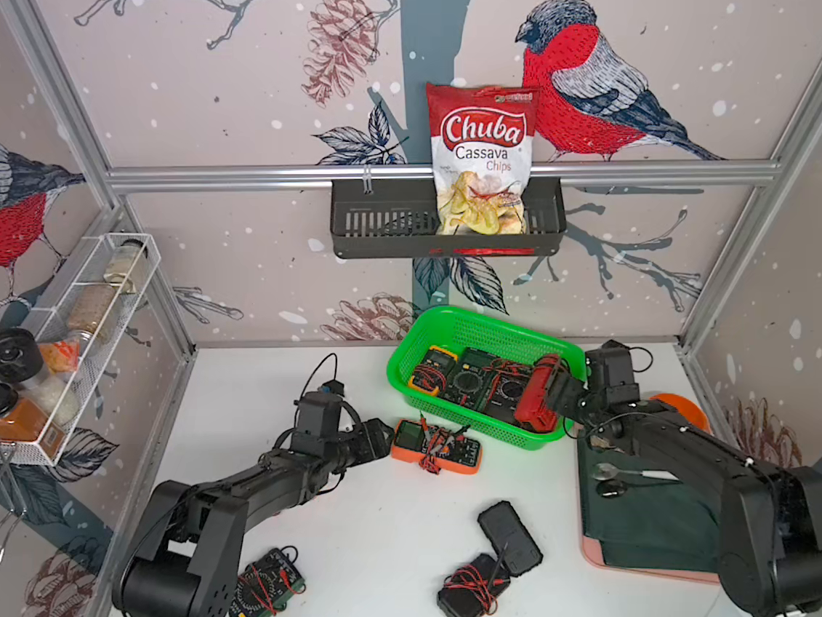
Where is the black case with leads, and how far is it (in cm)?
(472, 591), 81.9 cm
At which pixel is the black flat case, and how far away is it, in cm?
(512, 540), 88.7 cm
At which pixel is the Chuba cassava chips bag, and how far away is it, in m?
(483, 182), 0.851 m
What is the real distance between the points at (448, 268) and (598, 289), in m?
0.350
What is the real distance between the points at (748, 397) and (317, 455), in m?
0.875
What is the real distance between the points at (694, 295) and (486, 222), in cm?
62.4
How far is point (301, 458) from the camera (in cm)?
73.2
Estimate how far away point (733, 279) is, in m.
1.104
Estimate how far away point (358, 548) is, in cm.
91.3
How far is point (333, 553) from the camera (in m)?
0.914
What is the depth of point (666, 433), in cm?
63.3
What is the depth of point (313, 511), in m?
0.964
